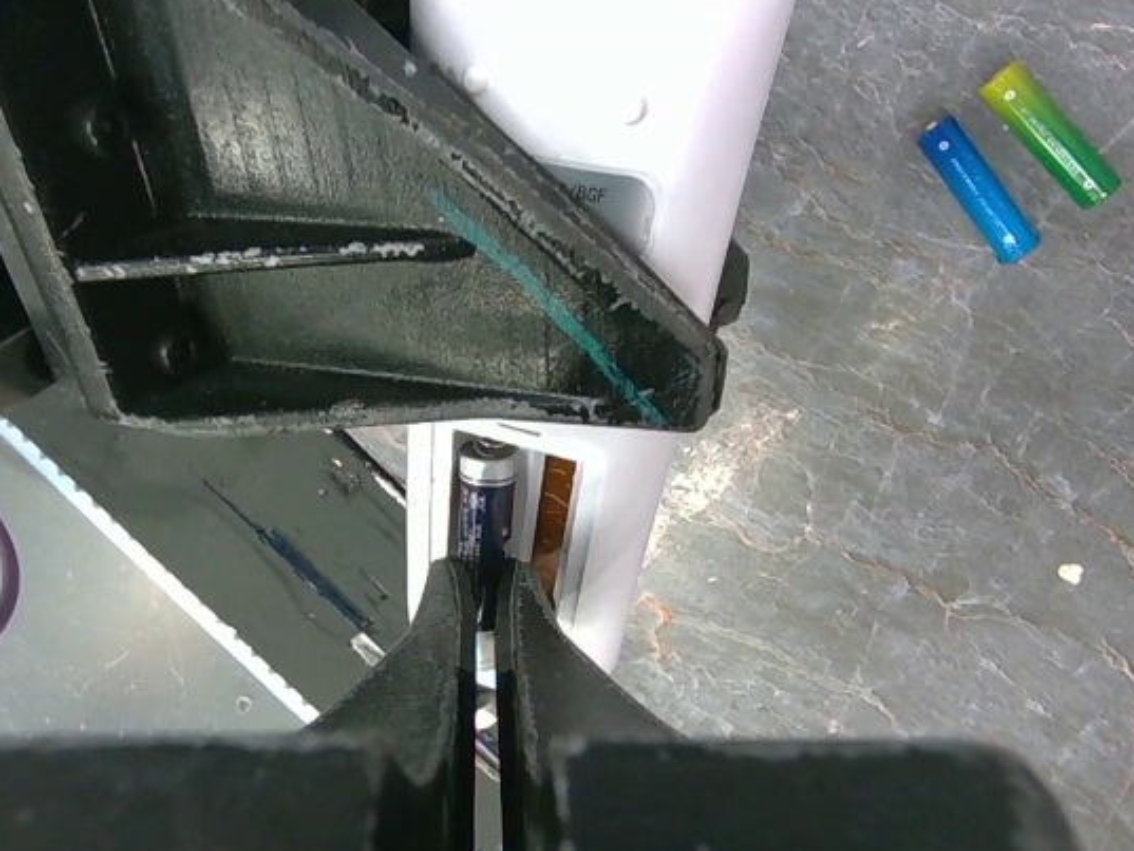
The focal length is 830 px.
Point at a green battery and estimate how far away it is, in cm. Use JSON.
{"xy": [1016, 96], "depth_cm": 20.8}
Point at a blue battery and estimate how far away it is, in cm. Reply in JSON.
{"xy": [947, 142], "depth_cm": 21.6}
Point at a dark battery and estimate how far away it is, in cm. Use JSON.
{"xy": [486, 465], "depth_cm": 13.3}
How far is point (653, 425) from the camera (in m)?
0.105
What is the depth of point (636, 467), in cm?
12.6
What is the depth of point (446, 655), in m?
0.099
